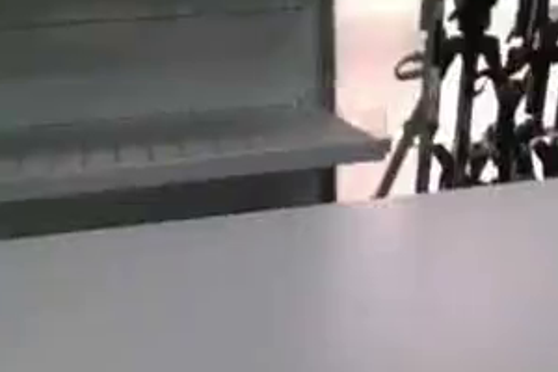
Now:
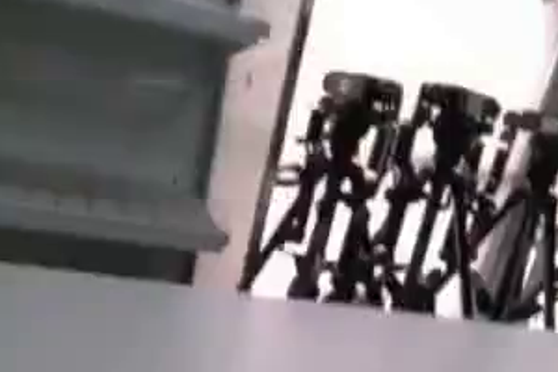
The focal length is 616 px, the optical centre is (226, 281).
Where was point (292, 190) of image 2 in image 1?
[418, 81]
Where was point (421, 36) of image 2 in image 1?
out of view
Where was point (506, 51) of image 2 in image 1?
out of view
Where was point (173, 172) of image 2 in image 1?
[297, 91]
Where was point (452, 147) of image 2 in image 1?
out of view
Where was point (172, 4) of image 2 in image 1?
out of view
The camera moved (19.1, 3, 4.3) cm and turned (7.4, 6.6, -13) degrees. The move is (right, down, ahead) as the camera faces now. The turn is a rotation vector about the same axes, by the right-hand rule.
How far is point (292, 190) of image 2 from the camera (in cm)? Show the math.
In image 1: (418, 81)
Lens distortion: small
Corrected for the turn = (418, 81) rotated by (-7.4, -6.6, 13) degrees = (367, 207)
Shift in x = 367 - 292 = 75 px
Pixels from centre = 367 - 226 = 141 px
Depth = (focal length * move right - pixels from centre * move ahead) / shift = (616 * 19.1 - 141 * 4.3) / 75 = (11765.6 - 606.3) / 75 = 11159.3 / 75 = 148.8 cm
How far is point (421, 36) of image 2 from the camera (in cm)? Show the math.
In image 1: out of view, so can't triangulate
Estimated depth ≈ 167.1 cm
